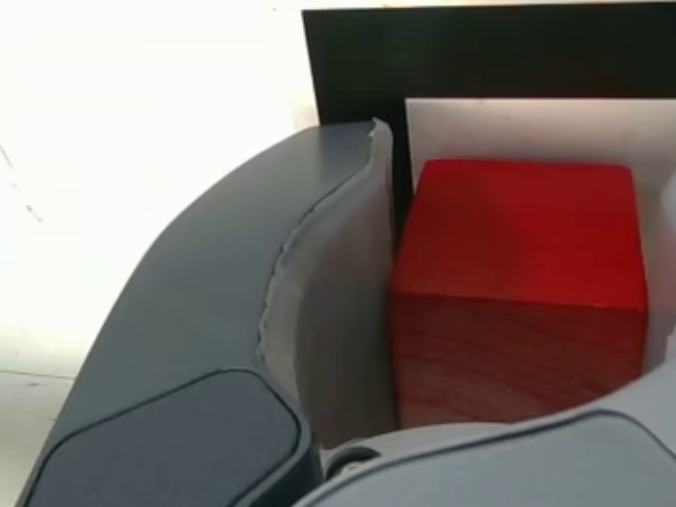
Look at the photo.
Range to the red cube at pixel (519, 283)? Round it.
about 12 centimetres
the surface at (158, 4) further than 20 centimetres from cam
no
Ranking the surface at (87, 294) and the surface at (623, 237) by distance from the camera, which comes out farther?
the surface at (87, 294)
How far away from the viewer does the surface at (507, 231) sit? Round it.
about 13 centimetres
Depth estimate for the surface at (419, 296), please. Round it.
about 12 centimetres
